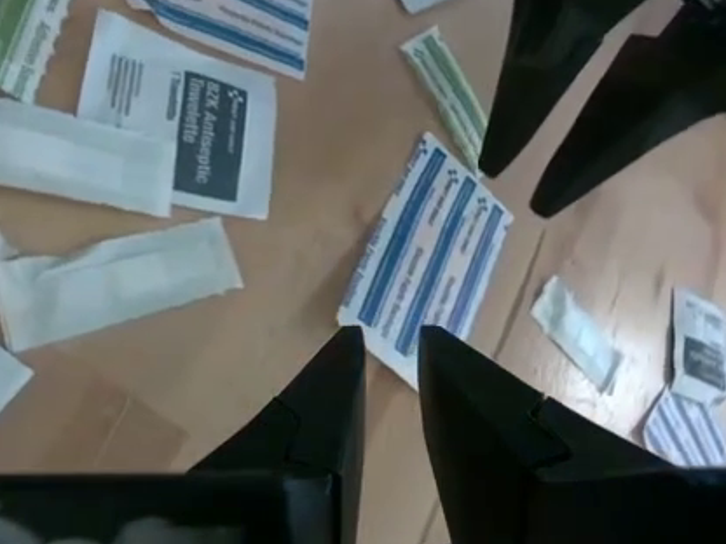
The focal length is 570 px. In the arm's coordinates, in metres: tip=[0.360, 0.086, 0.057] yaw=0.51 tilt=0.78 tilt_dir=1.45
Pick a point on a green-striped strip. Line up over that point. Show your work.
Green-striped strip: at (13, 16)
Going straight down, the gripper lands at: (267, 370)
Error right in the picture ≈ -0.077 m
Error up in the picture ≈ 0.086 m
Picture right, in the arm's axes = (cos(yaw), sin(yaw)) = (cos(0.51), sin(0.51)) = (0.873, 0.488)
Picture up, in the arm's axes = (-sin(yaw), cos(yaw)) = (-0.488, 0.873)
Move = error right × picture right + error up × picture up = -0.077 × (0.873, 0.488) + 0.086 × (-0.488, 0.873) = (-0.109, 0.038) m
New position = tip + move = (0.360, 0.086) + (-0.109, 0.038) = (0.251, 0.124) m
Length of the move = √((-0.109)² + 0.038²) = 0.115 m
Lined up before moving (within 0.02 m)? 0.115 ≥ 0.02, so no
